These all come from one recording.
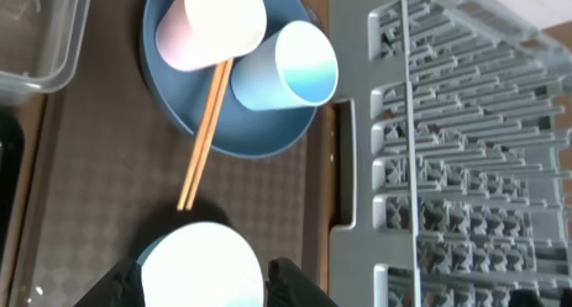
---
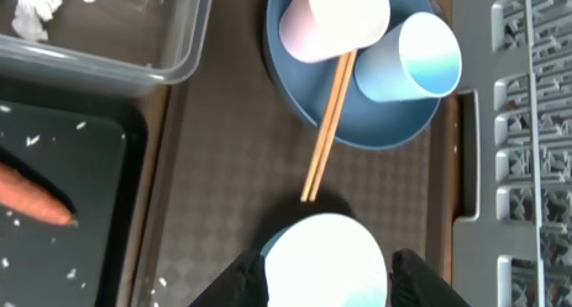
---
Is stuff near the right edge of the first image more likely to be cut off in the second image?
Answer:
Yes
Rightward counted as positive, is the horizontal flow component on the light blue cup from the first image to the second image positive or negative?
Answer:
Positive
